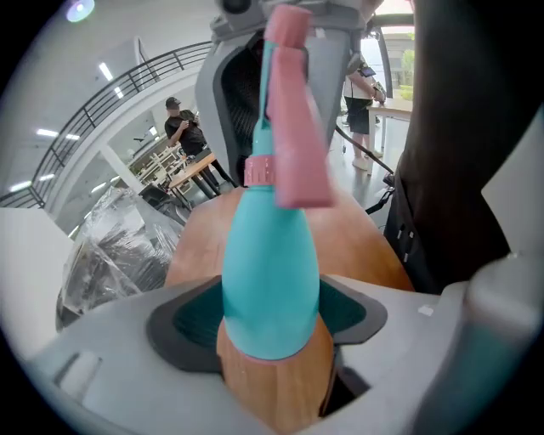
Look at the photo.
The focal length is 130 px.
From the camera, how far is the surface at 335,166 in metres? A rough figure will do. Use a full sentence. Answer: The surface at 335,166 has a depth from the camera of 1.60 m.
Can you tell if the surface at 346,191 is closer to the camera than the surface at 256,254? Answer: No.
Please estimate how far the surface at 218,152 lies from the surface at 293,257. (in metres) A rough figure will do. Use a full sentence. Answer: Between the surface at 218,152 and the surface at 293,257, the distance is 0.07 m.
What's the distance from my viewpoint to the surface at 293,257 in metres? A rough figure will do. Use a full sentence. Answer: The image puts the surface at 293,257 at a depth of 0.06 m.
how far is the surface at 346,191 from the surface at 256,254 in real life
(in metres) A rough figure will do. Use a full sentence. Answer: The segment joining the surface at 256,254 and the surface at 346,191 has a length of 0.32 m.
